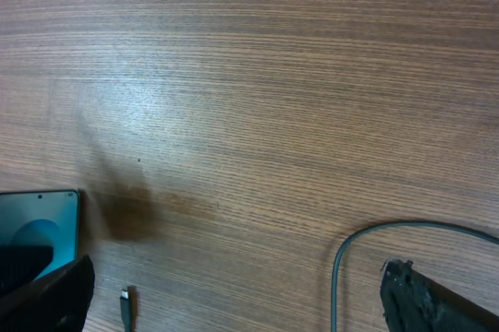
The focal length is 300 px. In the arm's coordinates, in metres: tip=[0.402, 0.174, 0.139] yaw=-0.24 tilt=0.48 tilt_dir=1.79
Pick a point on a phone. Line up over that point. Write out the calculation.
Phone: at (32, 216)
Going straight down, the gripper lands at: (281, 208)
Gap right in the picture ≈ -0.197 m
Gap up in the picture ≈ -0.007 m
Picture right, in the arm's axes = (cos(yaw), sin(yaw)) = (cos(-0.24), sin(-0.24)) = (0.971, -0.238)
Picture up, in the arm's axes = (-sin(yaw), cos(yaw)) = (0.238, 0.971)
Move = gap right · picture right + gap up · picture up = -0.197 · (0.971, -0.238) + (-0.007) · (0.238, 0.971) = (-0.193, 0.040) m
New position = tip + move = (0.402, 0.174) + (-0.193, 0.040) = (0.209, 0.214) m
Length of the move = √((-0.193)² + 0.040²) = 0.197 m
Lined up to begin with (within 0.02 m)? 0.197 ≥ 0.02, so no
